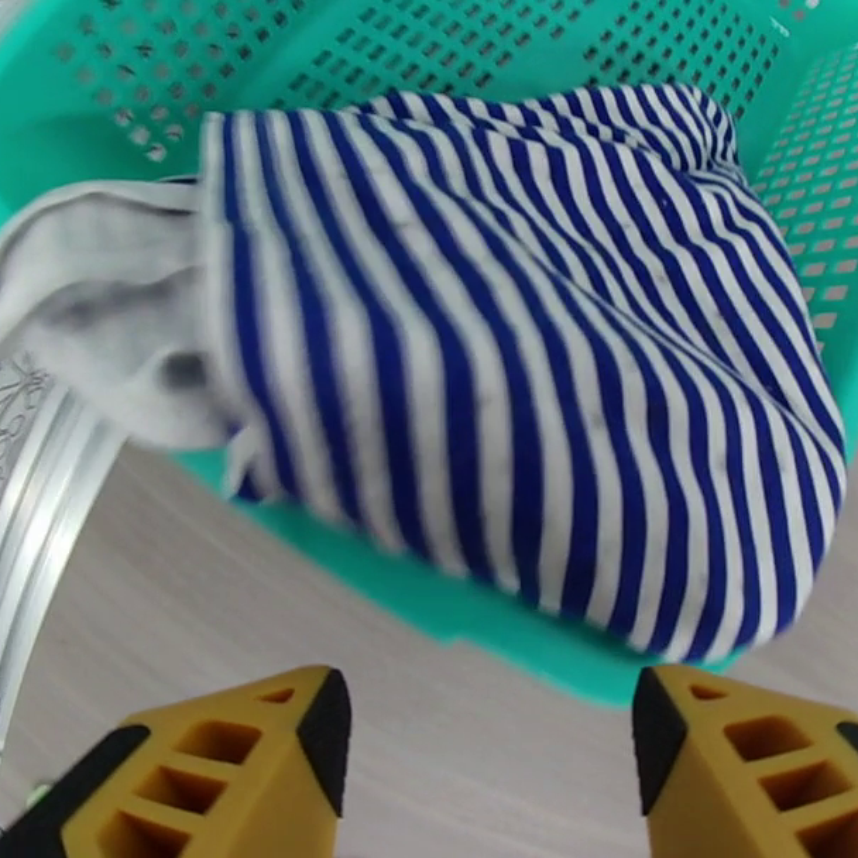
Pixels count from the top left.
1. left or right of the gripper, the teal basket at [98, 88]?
That's left.
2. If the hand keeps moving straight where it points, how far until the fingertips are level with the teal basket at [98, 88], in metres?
Approx. 0.114 m.
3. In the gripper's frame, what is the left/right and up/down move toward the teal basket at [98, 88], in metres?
It's 0.122 m left and 0.116 m up in the gripper's frame.
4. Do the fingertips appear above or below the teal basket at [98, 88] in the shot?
The fingertips appear below the teal basket at [98, 88] in the shot.
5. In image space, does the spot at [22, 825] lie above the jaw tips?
No.
